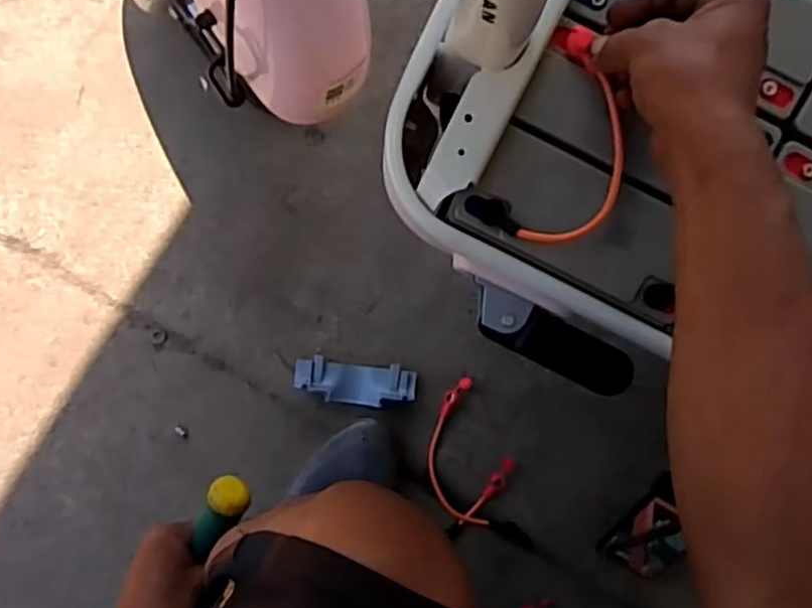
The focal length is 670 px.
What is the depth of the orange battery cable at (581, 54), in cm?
44.8
